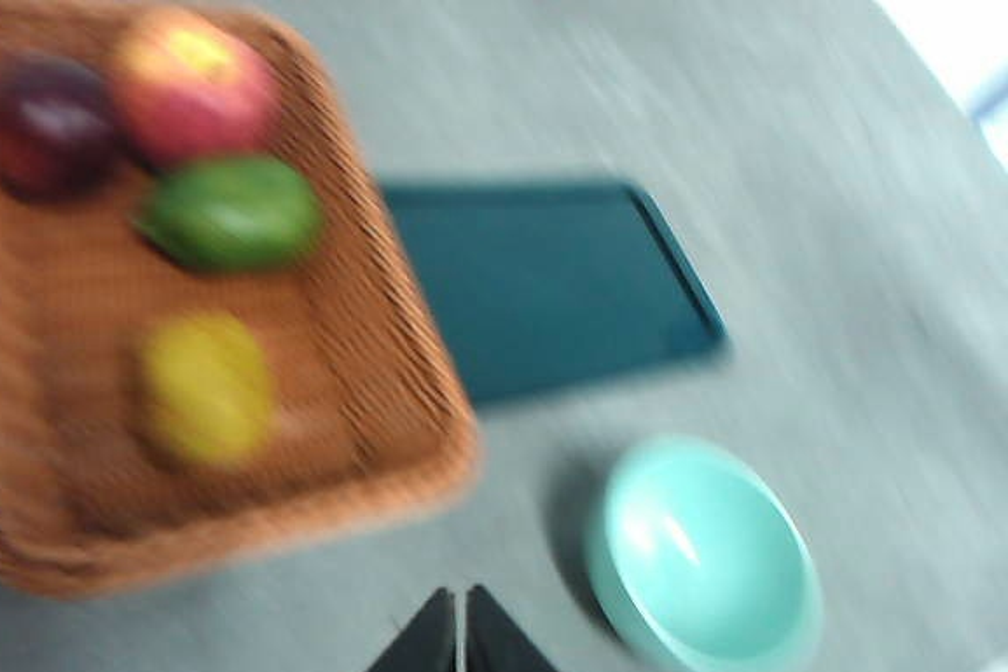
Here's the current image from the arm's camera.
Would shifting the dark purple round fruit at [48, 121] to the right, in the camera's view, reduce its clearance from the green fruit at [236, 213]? yes
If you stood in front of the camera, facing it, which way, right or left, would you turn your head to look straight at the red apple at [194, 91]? right
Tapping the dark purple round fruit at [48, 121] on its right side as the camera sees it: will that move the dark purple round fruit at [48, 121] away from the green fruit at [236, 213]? yes
